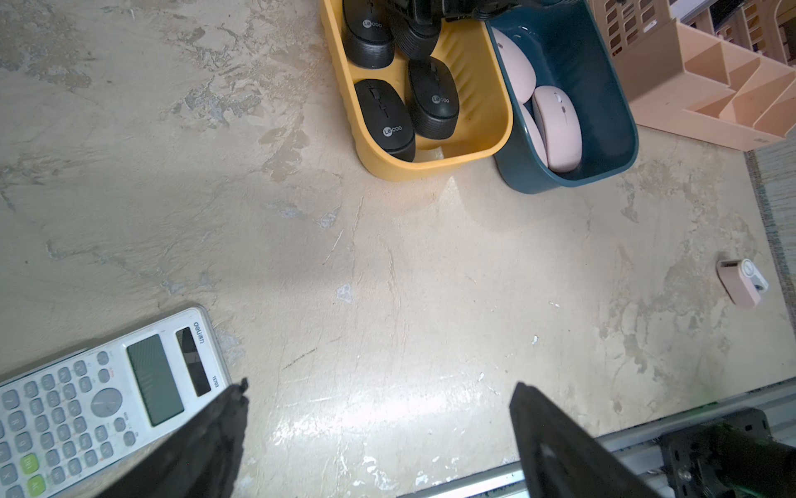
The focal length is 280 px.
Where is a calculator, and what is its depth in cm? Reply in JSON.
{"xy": [107, 389], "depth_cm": 20.0}
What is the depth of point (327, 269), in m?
0.269
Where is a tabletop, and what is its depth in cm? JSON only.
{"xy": [387, 259], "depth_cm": 28.6}
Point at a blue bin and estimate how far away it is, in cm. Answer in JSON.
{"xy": [603, 86], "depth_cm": 34.1}
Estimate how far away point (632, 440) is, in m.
0.330
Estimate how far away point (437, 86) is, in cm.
29.0
